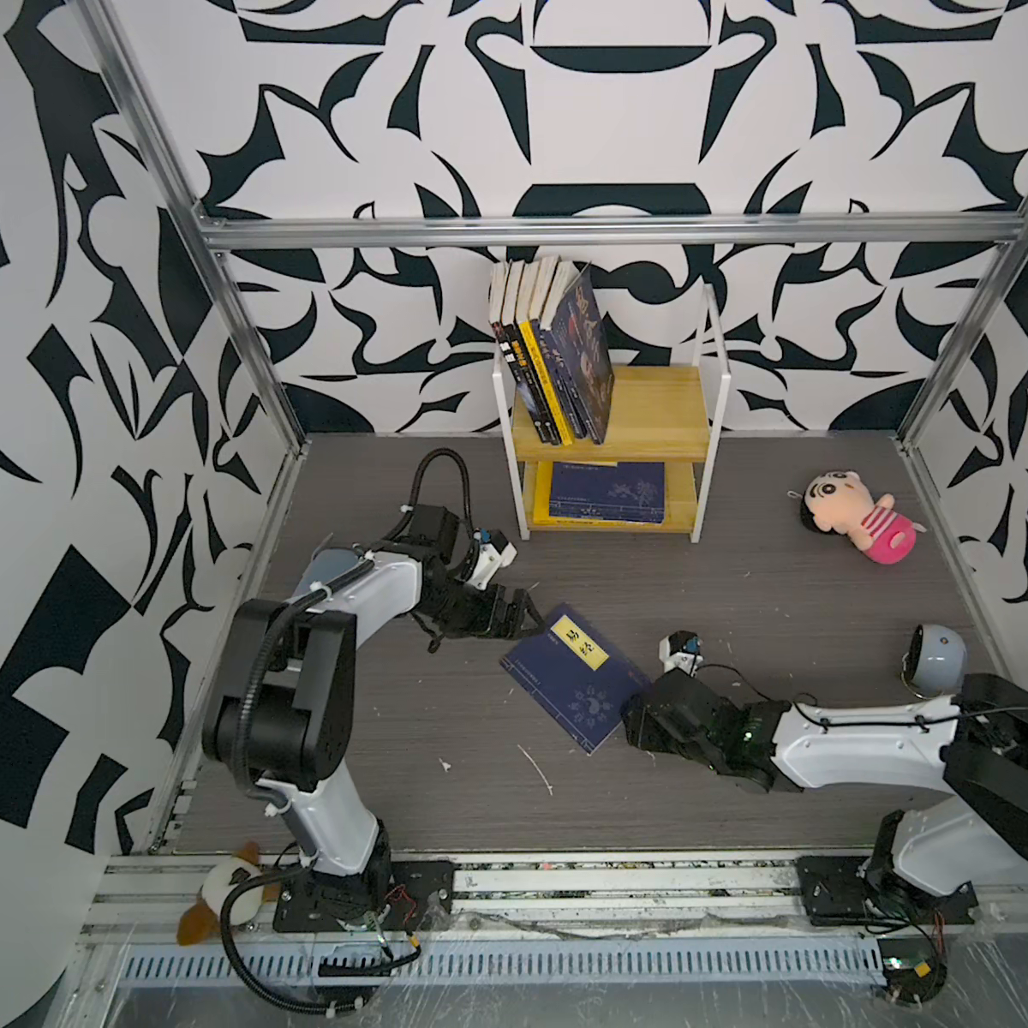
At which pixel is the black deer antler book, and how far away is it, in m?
(535, 388), 0.859 m
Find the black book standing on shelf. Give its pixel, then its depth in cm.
(502, 331), 79.8 cm
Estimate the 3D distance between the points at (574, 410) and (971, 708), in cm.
58.1
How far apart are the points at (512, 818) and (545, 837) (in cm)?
4.7
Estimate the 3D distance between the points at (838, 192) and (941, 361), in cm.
39.4
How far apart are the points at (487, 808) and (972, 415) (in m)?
0.994
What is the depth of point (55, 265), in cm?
71.2
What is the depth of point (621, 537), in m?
1.081
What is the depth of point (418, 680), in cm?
92.7
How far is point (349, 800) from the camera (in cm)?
61.1
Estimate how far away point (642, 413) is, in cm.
99.1
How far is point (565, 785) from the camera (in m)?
0.844
